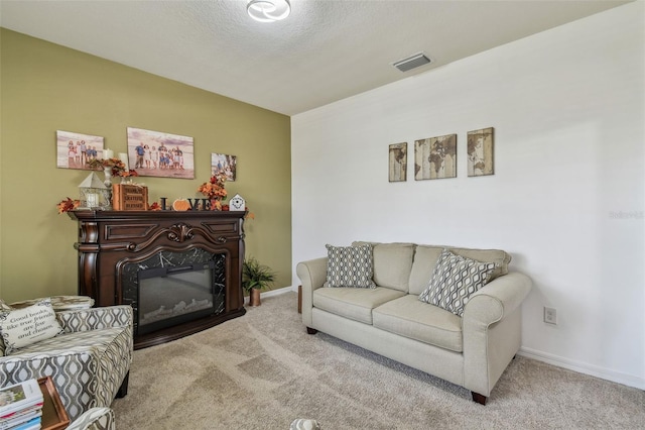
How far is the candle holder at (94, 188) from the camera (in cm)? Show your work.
Edge pixels: (94, 171), (94, 209)
Actual span: about 33.0 cm
Span in the image = 209 - 171 = 38 px
Focal length: about 300 px
Depth = focal length * actual span / span in the image = 300 * 33.0 / 38 = 260.5 cm
